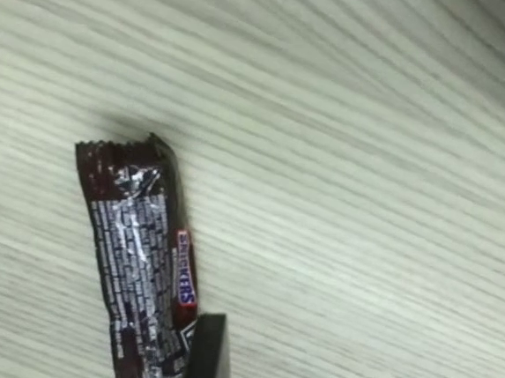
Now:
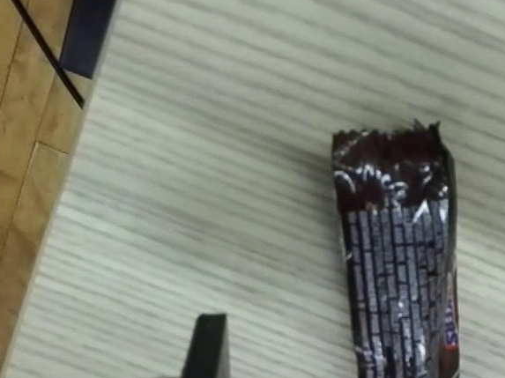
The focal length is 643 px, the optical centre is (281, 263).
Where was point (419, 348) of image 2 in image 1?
[149, 303]
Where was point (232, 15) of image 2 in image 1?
[9, 47]
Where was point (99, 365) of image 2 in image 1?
out of view
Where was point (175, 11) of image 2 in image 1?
out of view
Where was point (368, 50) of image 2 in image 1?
[117, 79]
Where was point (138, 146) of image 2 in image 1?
out of view
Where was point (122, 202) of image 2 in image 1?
out of view
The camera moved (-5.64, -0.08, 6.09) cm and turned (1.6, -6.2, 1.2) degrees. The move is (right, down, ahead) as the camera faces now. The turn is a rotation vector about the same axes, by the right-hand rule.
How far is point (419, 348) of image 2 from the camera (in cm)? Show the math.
Match in image 1: (149, 303)
Lens distortion: small
Without the rotation = (149, 303) rotated by (-1.6, 6.2, -1.2) degrees = (221, 322)
Parallax in x = 221 - 419 = -198 px
Pixels from centre = 221 - 281 = -60 px
Depth = (focal length * move right - pixels from centre * move ahead) / parallax = (643 * (-5.64) - (-60) * 6.09) / (-198) = (-3626.52 - (-365.4)) / (-198) = -3261.12 / (-198) = 16.5 cm
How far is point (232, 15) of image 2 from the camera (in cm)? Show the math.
Match in image 1: (9, 47)
Lens distortion: small
Without the rotation = (9, 47) rotated by (-1.6, 6.2, -1.2) degrees = (86, 79)
Parallax in x = 86 - 232 = -146 px
Pixels from centre = 86 - 281 = -195 px
Depth = (focal length * move right - pixels from centre * move ahead) / parallax = (643 * (-5.64) - (-195) * 6.09) / (-146) = (-3626.52 - (-1187.55)) / (-146) = -2438.97 / (-146) = 16.7 cm
